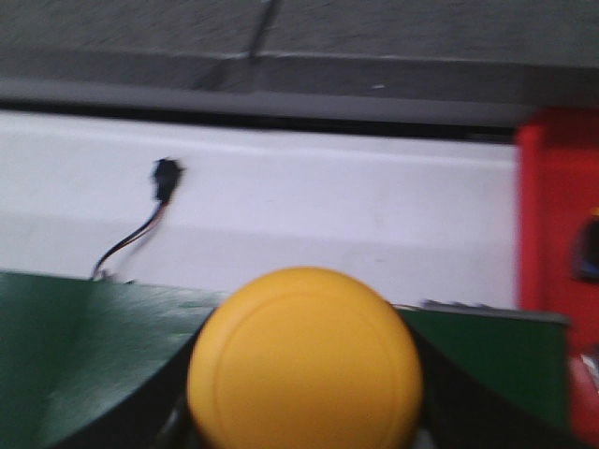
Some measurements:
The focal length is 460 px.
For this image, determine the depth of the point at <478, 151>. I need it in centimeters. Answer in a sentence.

The depth of the point at <478, 151> is 39 cm.

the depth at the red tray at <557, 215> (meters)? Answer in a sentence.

The distance from the camera to the red tray at <557, 215> is 0.35 m.

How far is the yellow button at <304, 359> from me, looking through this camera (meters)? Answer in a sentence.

The range from the camera to the yellow button at <304, 359> is 0.08 m.

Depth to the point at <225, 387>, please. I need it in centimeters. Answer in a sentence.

The camera is separated from the point at <225, 387> by 8 cm.

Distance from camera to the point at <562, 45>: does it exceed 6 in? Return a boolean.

true

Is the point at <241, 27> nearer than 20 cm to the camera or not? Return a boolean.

false

